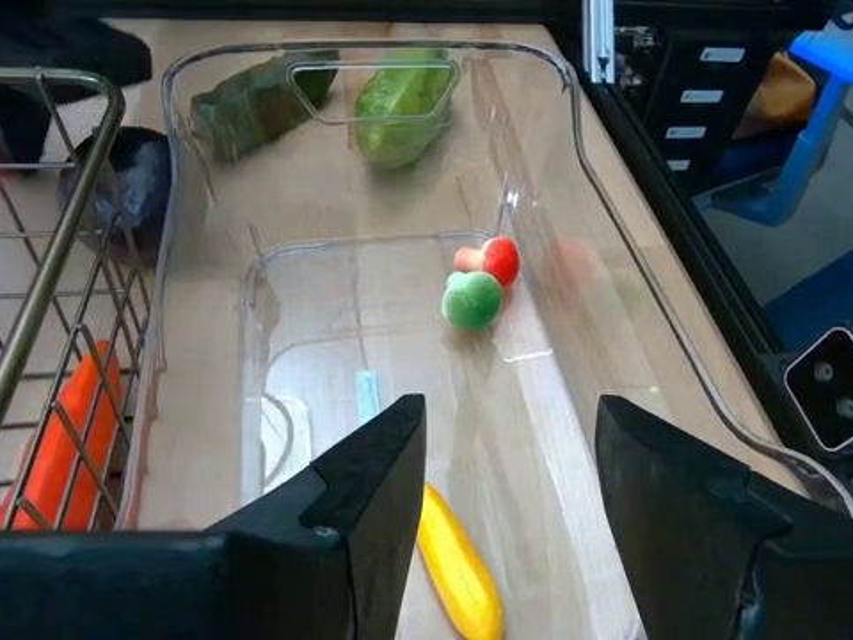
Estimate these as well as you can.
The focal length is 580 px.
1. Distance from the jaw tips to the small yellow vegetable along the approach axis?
7 centimeters.
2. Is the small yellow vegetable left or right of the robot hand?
Left.
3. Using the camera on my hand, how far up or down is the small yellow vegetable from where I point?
Down by 10 centimeters.
